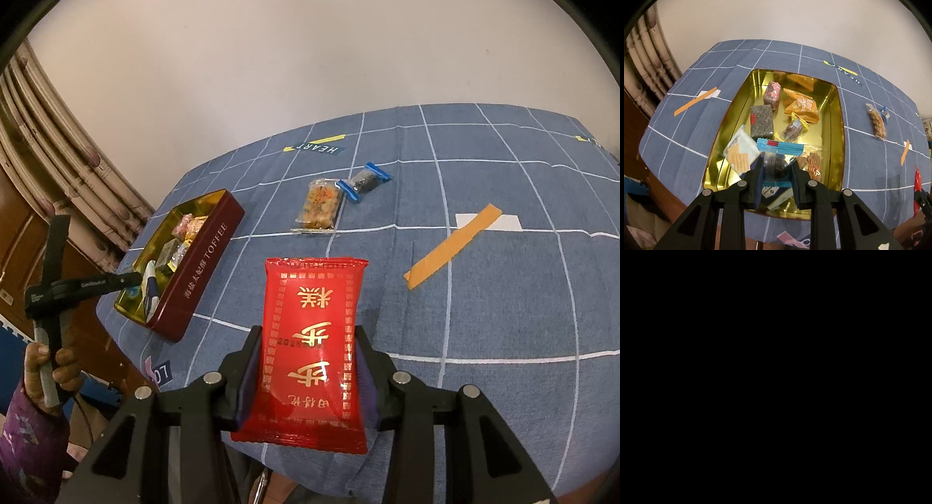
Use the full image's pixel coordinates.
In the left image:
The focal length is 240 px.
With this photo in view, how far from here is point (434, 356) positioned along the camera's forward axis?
14.6 centimetres

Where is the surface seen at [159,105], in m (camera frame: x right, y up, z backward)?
(-0.477, 0.483, -0.557)

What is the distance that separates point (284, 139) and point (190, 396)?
56.8cm

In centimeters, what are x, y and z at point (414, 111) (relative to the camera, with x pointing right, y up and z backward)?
(20.8, 28.2, -39.0)

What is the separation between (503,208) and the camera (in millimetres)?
190

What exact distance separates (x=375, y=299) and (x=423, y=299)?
0.041m

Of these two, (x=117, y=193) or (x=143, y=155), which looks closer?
(x=143, y=155)

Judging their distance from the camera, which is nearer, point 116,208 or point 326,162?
point 326,162

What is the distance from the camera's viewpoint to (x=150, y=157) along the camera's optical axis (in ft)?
2.526

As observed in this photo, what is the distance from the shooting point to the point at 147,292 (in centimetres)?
31.0

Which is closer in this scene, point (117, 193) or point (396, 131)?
point (396, 131)

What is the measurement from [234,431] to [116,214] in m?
1.304

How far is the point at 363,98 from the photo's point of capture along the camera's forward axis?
442 mm

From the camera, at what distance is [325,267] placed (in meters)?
0.126

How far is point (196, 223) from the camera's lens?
36.1 cm

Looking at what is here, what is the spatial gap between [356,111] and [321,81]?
0.344 ft

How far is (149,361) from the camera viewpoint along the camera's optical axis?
0.838 feet
